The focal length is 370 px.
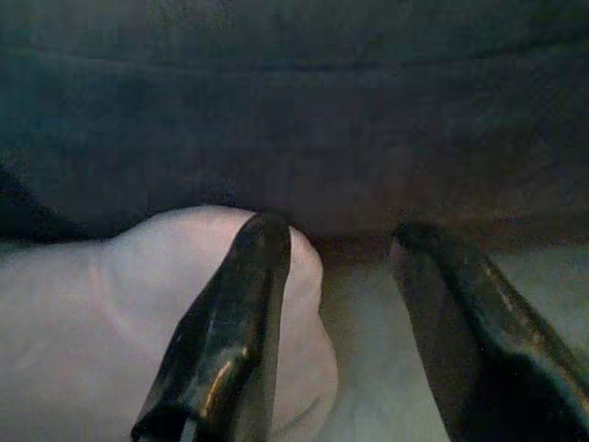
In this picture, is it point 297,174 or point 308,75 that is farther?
point 297,174

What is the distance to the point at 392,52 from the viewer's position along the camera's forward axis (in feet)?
0.60

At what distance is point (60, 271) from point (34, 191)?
0.178 feet

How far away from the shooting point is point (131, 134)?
19.2cm

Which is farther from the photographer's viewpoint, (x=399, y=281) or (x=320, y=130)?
(x=320, y=130)

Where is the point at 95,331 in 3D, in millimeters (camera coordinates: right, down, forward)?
(-124, 74, 231)

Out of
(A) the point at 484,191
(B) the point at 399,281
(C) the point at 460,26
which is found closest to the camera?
(B) the point at 399,281

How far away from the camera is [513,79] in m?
0.19

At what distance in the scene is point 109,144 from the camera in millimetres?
194

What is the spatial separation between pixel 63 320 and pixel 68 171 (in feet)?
0.31

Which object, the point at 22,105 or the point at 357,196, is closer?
the point at 22,105

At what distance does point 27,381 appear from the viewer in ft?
0.76

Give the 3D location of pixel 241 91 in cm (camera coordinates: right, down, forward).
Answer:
(-2.6, -6.0, 18.5)

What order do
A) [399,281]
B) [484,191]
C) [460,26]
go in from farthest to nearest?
[484,191]
[460,26]
[399,281]

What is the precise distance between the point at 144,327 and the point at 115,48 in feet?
0.52

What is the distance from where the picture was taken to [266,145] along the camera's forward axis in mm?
203

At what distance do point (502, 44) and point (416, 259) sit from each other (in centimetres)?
15.7

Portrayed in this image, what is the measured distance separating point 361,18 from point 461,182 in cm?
12.6

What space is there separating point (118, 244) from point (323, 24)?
0.17 m

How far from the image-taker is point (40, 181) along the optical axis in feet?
0.69

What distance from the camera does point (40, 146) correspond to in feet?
0.63

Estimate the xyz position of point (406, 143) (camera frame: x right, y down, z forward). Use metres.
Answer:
(0.064, -0.040, 0.213)

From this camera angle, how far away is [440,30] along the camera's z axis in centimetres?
18.0
